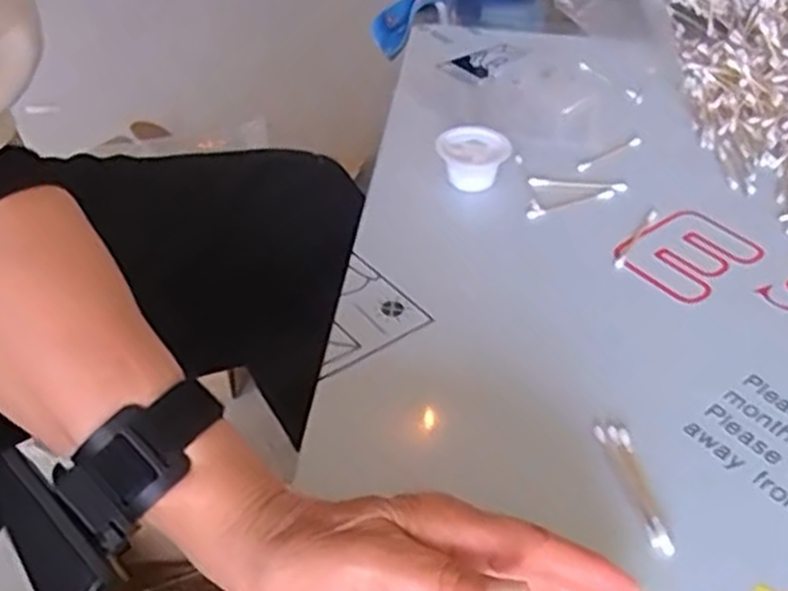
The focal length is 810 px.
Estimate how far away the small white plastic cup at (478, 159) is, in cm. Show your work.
Opposite edges: (435, 149), (512, 149)
True size ≈ 5.8 cm
Size in pixels = 512 − 435 = 77 px
Distance = focal length × true size ÷ size in pixels = 810 × 5.8 ÷ 77 = 61.0 cm
